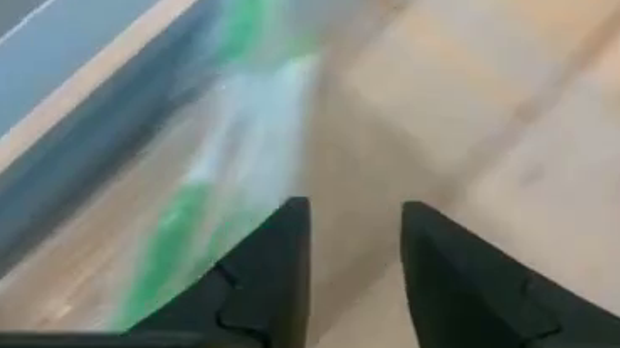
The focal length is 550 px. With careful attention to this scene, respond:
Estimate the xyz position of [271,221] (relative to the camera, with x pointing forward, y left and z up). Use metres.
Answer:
(0.097, 0.007, -0.008)

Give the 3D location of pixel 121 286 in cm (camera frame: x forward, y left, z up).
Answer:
(16.9, 5.8, -3.4)

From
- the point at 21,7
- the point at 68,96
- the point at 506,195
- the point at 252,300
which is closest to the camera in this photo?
the point at 252,300

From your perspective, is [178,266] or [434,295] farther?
[178,266]

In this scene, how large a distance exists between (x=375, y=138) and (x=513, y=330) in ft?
0.437

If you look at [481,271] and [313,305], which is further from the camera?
[313,305]

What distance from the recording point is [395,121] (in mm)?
192

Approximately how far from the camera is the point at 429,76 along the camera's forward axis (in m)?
0.195

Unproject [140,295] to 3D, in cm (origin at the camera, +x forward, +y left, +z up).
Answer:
(16.5, 5.1, -3.6)

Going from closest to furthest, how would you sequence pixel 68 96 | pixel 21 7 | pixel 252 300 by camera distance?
pixel 252 300
pixel 68 96
pixel 21 7

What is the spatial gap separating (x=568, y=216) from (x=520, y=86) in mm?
47

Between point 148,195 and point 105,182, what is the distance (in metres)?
0.019

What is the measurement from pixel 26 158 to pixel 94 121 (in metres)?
0.024

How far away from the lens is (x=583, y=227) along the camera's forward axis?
177 mm

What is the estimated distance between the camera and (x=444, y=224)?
94 mm

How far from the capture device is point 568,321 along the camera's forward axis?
0.204 feet

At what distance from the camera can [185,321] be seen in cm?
6.2

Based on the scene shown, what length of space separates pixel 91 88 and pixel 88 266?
5.8cm

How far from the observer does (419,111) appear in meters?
0.192

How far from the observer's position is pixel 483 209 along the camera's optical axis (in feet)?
0.598

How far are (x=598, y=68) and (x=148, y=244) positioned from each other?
0.539 ft

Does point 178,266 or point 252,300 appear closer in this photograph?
point 252,300

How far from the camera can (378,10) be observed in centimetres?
20.3
